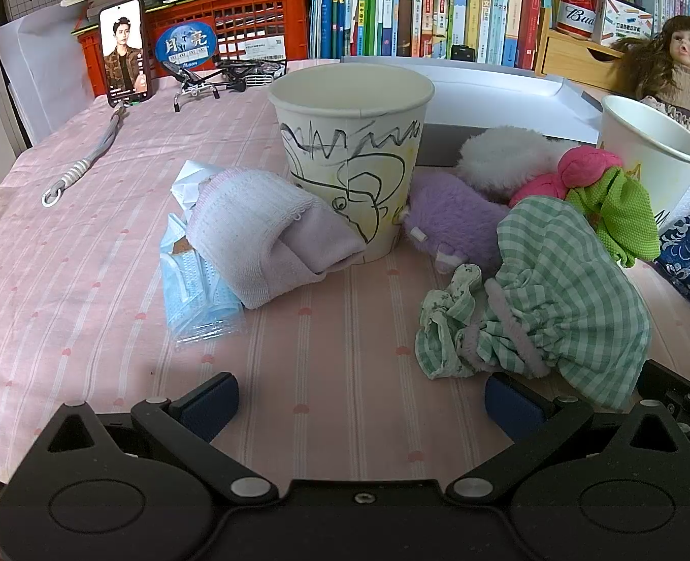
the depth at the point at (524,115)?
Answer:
34.6 centimetres
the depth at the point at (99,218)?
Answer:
24.1 centimetres
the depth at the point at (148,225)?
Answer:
22.9 centimetres
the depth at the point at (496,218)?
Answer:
17.6 centimetres
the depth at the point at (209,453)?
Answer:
7.0 centimetres
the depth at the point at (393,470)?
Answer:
12.5 centimetres
